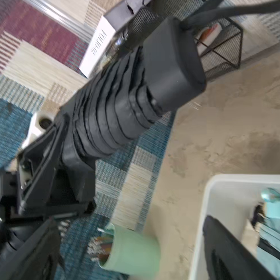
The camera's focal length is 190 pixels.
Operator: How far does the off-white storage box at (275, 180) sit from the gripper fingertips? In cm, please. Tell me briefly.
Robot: It's 25.1 centimeters.
